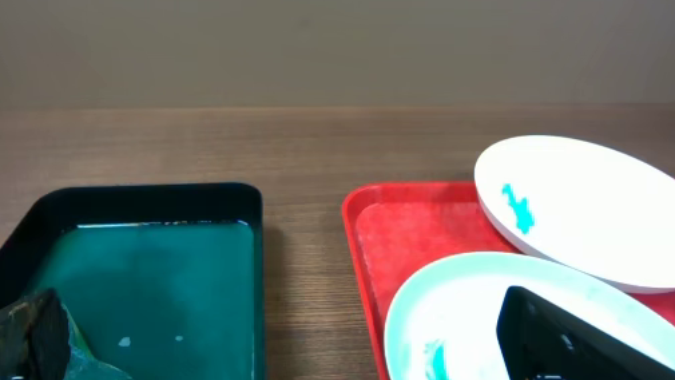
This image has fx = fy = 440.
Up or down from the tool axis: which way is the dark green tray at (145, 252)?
Down
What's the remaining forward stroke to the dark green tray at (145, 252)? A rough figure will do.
About 21cm
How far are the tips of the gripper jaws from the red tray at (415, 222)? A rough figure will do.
About 32cm
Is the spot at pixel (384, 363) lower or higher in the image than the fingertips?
Lower
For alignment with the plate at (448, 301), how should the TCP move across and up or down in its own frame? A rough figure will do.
Right by 12cm / down by 16cm
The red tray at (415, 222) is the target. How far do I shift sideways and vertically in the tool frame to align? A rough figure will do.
Right by 12cm / down by 15cm
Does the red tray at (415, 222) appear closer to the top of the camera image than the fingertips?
Yes
